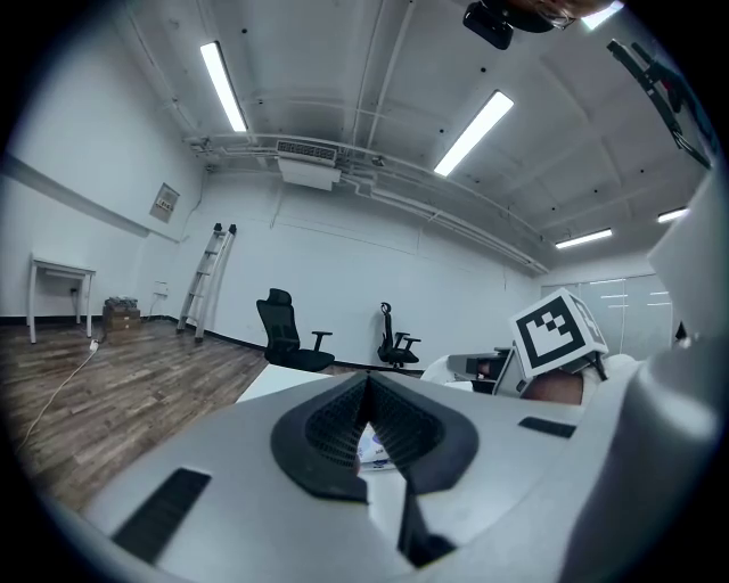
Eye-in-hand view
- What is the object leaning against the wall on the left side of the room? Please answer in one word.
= Ladder
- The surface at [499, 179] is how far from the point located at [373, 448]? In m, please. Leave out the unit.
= 3.99
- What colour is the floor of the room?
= The floor is brown.
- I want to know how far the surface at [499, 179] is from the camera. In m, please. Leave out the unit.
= 2.35
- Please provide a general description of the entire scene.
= The photograph shows a sparsely furnished indoor room, viewed through a wide-angle lens with a gripper in the foreground. Several pieces of furniture stand near the pale walls, and bright light fixtures and exposed pipes run across the ceiling. On the right, a cube bearing a black-and-white square marker is visible.
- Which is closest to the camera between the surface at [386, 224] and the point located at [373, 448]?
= point located at [373, 448]
